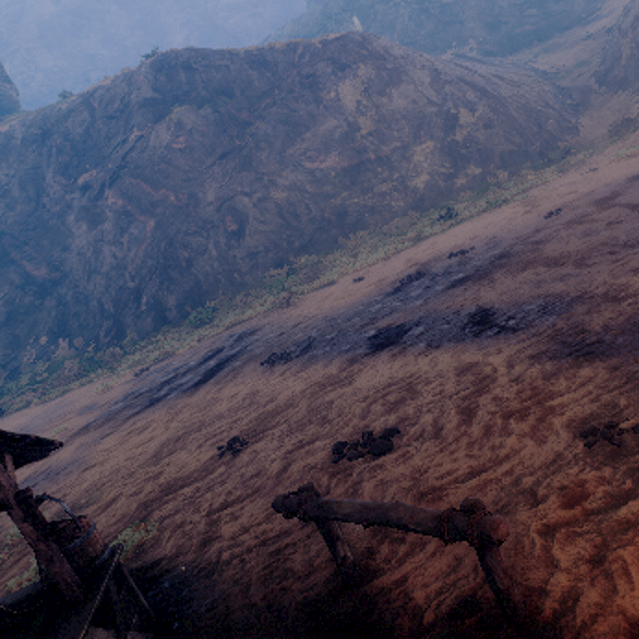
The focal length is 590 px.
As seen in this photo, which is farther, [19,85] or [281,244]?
[19,85]

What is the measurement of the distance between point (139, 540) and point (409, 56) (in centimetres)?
2932

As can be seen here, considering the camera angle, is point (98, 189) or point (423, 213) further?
point (98, 189)

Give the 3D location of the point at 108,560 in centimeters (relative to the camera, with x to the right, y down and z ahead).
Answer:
(-173, 202, 506)

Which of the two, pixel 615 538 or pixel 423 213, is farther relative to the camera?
pixel 423 213

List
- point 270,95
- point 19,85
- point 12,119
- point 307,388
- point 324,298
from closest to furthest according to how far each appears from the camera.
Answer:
point 307,388 < point 324,298 < point 270,95 < point 12,119 < point 19,85

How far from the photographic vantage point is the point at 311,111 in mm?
28666

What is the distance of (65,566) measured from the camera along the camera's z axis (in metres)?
4.56

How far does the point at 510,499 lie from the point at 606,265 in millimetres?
6099

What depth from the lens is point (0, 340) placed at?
30.2 metres

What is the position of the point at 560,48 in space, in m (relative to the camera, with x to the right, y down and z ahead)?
(18.75, -20.83, 44.99)

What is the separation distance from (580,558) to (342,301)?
12.3 meters

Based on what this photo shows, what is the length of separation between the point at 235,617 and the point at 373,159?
24.4 meters

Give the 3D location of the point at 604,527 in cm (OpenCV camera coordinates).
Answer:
(199, 145, 384)

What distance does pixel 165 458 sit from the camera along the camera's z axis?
9610 mm

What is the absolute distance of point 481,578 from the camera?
155 inches

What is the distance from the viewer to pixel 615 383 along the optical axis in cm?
563

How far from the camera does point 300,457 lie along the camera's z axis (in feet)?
24.1

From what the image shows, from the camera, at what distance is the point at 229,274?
24917 mm

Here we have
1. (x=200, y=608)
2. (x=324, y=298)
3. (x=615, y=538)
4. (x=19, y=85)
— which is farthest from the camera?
(x=19, y=85)

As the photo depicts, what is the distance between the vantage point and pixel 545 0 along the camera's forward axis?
52.4m

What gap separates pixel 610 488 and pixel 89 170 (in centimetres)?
3415

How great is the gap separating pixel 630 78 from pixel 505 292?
89.1ft
